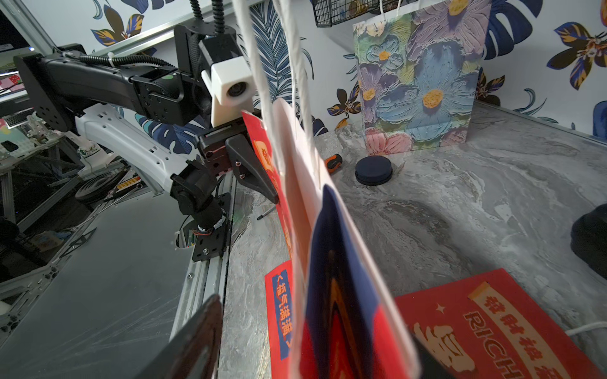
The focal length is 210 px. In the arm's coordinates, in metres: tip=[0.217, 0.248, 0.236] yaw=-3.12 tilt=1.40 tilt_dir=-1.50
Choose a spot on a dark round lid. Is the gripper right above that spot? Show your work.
Dark round lid: pixel (374, 167)
Where the gripper would land: below the picture
Error right in the picture ≈ 0.133 m
Error up in the picture ≈ 0.366 m
Picture right, in the arm's axes = (cos(yaw), sin(yaw)) = (cos(-3.12), sin(-3.12)) = (-1.000, -0.022)
Picture up, in the arm's axes = (-sin(yaw), cos(yaw)) = (0.022, -1.000)
Move = error right × picture right + error up × picture up = 0.133 × (-1.000, -0.022) + 0.366 × (0.022, -1.000) = (-0.125, -0.369) m
Target = tip + move = (0.217, 0.248) + (-0.125, -0.369) = (0.092, -0.121) m
Distance to move = √((-0.125)² + (-0.369)²) = 0.390 m
Lined up (within 0.02 m)? 0.390 ≥ 0.02, so no
